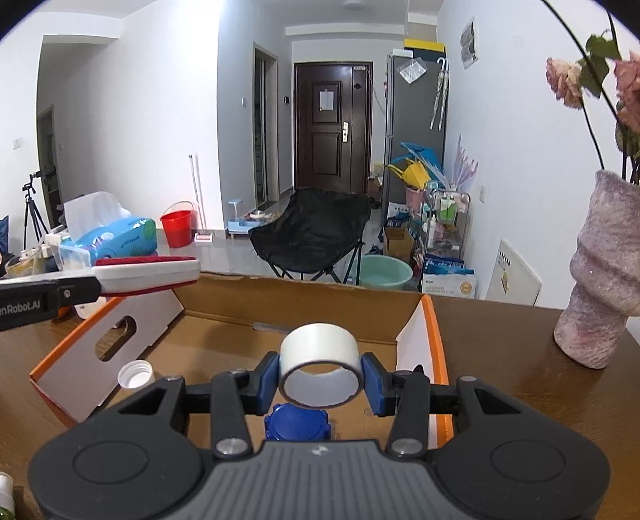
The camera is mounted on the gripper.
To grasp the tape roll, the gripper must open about 4 cm.
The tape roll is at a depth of 13 cm.
